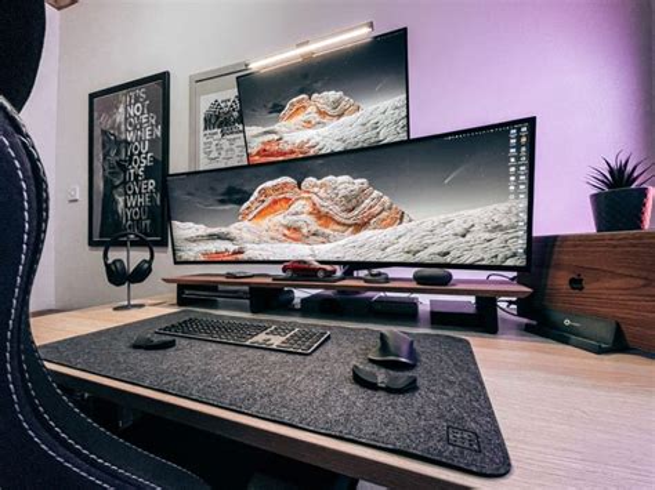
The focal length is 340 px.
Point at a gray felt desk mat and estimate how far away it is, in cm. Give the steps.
Location: (314, 389)
Edges: (40, 348), (496, 423)
Size in pixels = √((496 − 40)² + (423 − 348)²) = 462 px
Actual size ≈ 79.0 cm
Distance = focal length × actual size ÷ size in pixels = 340 × 79.0 ÷ 462 = 58.1 cm
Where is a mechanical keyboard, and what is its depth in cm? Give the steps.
Location: (249, 333)
Edges: (158, 329), (326, 338)
Size in pixels = √((326 − 158)² + (338 − 329)²) = 168 px
Actual size ≈ 41.1 cm
Distance = focal length × actual size ÷ size in pixels = 340 × 41.1 ÷ 168 = 83.2 cm
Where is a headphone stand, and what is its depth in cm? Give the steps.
Location: (129, 289)
Edges: (127, 309), (129, 238)
Size in pixels = √((129 − 127)² + (309 − 238)²) = 71 px
Actual size ≈ 26.2 cm
Distance = focal length × actual size ÷ size in pixels = 340 × 26.2 ÷ 71 = 125.5 cm
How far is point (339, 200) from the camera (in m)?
1.082
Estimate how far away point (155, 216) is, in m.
1.701
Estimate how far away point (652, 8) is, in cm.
102.3
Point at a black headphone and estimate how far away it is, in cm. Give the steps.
Location: (120, 267)
Edges: (116, 285), (140, 233)
Size in pixels = √((140 − 116)² + (285 − 233)²) = 57 px
Actual size ≈ 20.1 cm
Distance = focal length × actual size ÷ size in pixels = 340 × 20.1 ÷ 57 = 119.9 cm
